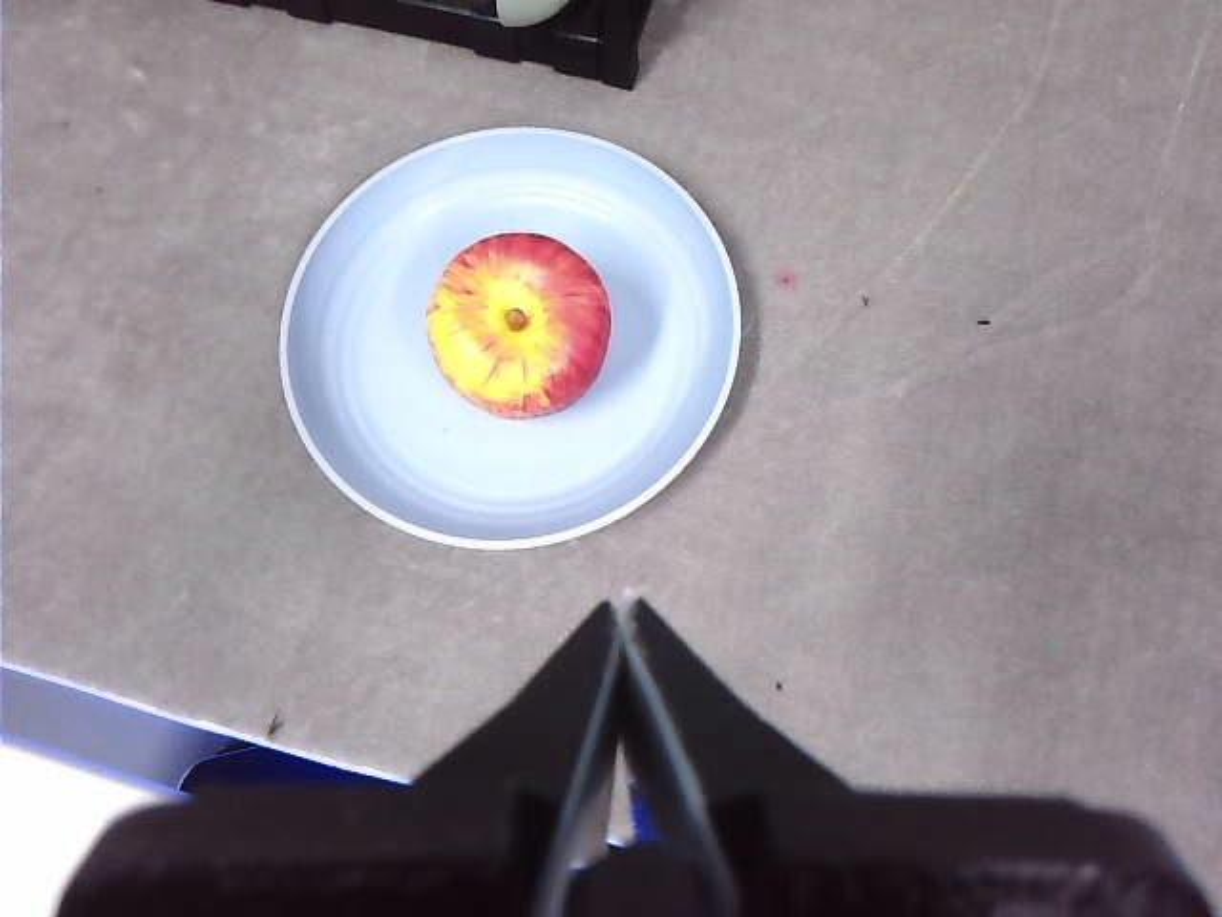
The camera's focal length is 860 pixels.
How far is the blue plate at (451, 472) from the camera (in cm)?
37.2
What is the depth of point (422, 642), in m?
0.358
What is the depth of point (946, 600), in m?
0.356
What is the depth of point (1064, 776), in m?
0.335
